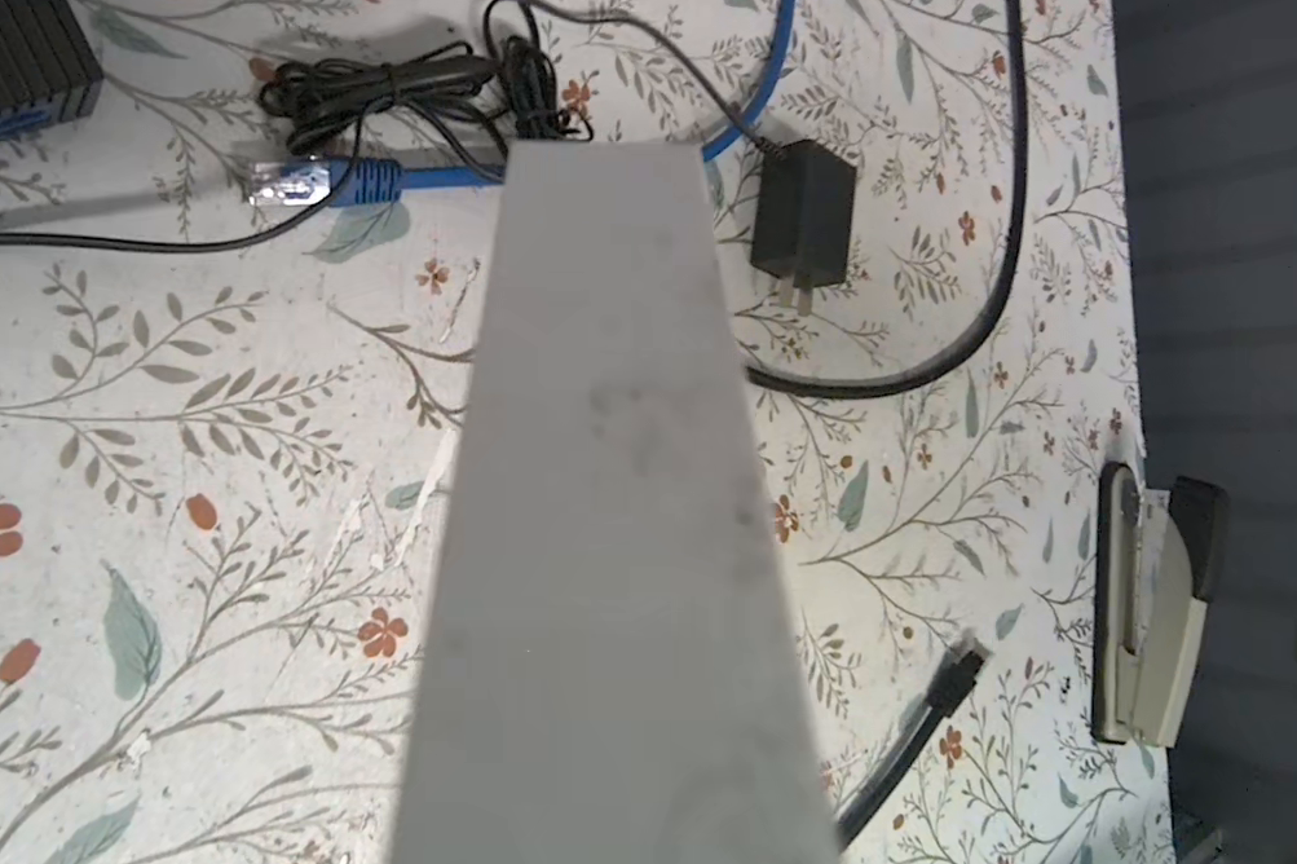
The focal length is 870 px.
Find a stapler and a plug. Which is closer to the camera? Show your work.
Stapler: at (1154, 572), depth ≈ 51.6 cm
Plug: at (810, 184), depth ≈ 35.6 cm
Comparison: 35.6 < 51.6
Answer: plug
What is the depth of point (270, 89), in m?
0.245
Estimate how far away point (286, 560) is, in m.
0.242
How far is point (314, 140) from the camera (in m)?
0.248
